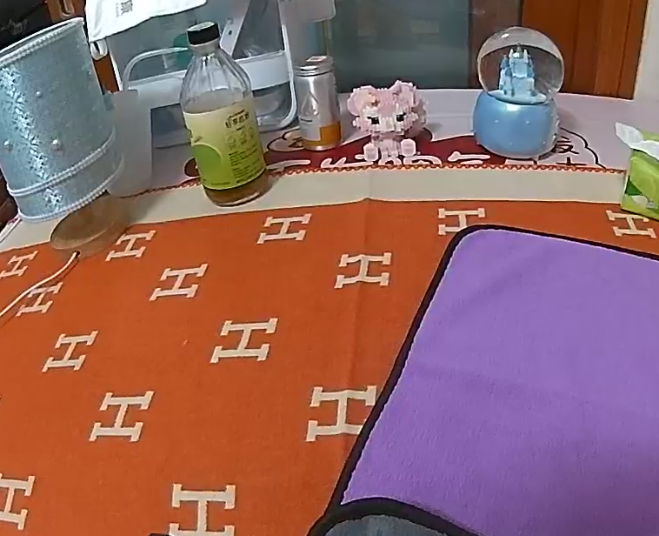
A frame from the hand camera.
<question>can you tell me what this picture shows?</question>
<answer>a table covered with an orange cloth with a cream h pattern, with a purple black-edged cloth on it and a bottle, a can, a pink blocky toy and a snow globe toward the back.</answer>
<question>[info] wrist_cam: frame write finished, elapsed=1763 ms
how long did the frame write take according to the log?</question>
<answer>the frame write took 1763 ms.</answer>
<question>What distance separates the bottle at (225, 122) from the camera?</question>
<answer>That's 522 millimeters.</answer>
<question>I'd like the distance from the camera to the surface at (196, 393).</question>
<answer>Somewhere near 389 millimeters.</answer>
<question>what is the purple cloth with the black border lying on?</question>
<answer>the orange patterned tablecloth</answer>
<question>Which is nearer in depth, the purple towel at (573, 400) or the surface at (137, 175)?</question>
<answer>The purple towel at (573, 400), it seems.</answer>
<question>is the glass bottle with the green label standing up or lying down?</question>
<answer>it's standing upright.</answer>
